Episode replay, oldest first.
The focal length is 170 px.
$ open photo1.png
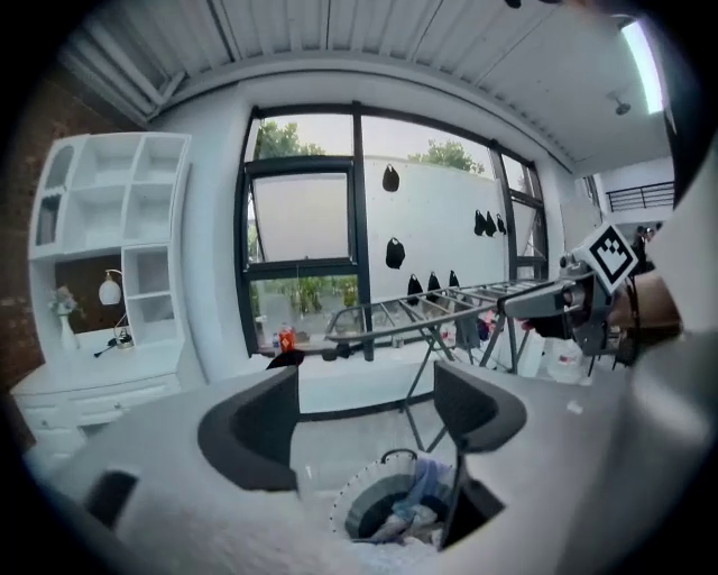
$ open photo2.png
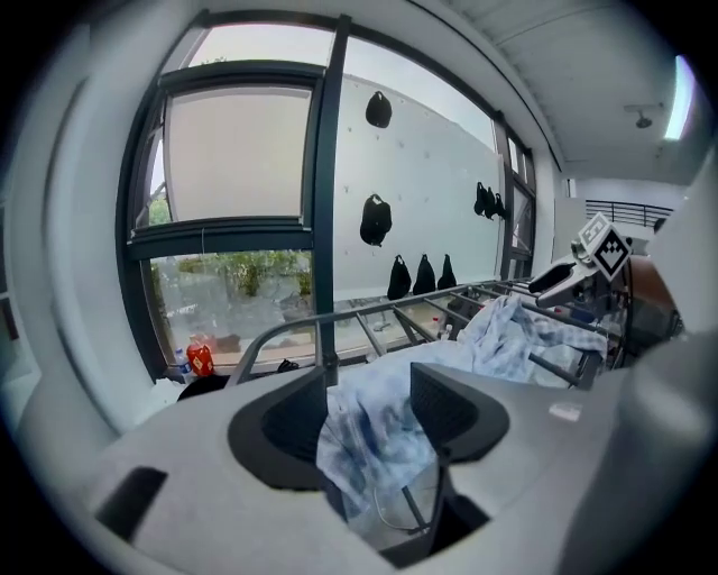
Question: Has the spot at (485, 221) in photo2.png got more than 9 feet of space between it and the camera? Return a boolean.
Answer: False

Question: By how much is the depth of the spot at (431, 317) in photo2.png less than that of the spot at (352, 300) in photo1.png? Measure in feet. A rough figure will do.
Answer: 1 foot.

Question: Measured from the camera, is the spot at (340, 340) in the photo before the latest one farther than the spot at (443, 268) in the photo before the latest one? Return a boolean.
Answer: False

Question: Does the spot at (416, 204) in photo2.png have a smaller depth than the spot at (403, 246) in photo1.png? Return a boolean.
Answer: True

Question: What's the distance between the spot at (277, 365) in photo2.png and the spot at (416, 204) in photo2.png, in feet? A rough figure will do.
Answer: 4 feet.

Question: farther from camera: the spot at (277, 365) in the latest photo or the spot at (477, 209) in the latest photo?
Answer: The spot at (477, 209) in the latest photo.

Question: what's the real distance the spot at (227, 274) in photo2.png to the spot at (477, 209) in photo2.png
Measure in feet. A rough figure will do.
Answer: 5 feet.

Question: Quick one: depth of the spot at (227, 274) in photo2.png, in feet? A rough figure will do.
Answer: 2 feet.

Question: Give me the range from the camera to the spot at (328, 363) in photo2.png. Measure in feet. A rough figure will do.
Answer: 2 feet.

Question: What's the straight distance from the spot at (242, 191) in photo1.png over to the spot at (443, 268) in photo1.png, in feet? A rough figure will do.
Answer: 6 feet.

